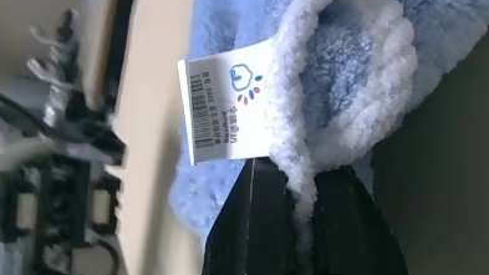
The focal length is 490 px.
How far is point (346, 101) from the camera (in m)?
0.11
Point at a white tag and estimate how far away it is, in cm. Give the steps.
Location: (222, 86)
Endpoints: (224, 52), (235, 159)
Size in the image = sqrt((235 - 224)^2 + (159 - 52)^2) = 108 px
Real size ≈ 2.7 cm
Depth = focal length * real size / size in the image = 490 * 2.7 / 108 = 12.2 cm
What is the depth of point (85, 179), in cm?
31.1
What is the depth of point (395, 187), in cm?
15.0
